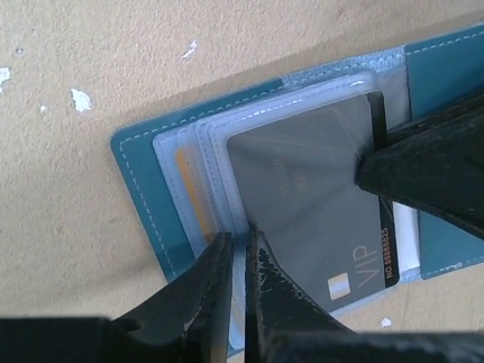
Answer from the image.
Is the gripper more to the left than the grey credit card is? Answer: yes
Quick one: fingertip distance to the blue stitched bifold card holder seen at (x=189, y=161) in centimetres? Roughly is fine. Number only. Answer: 3
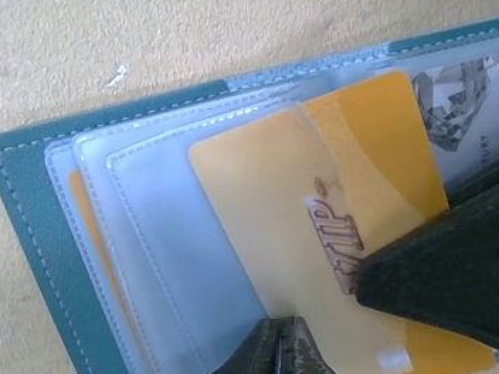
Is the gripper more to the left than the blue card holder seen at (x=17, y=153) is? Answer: no
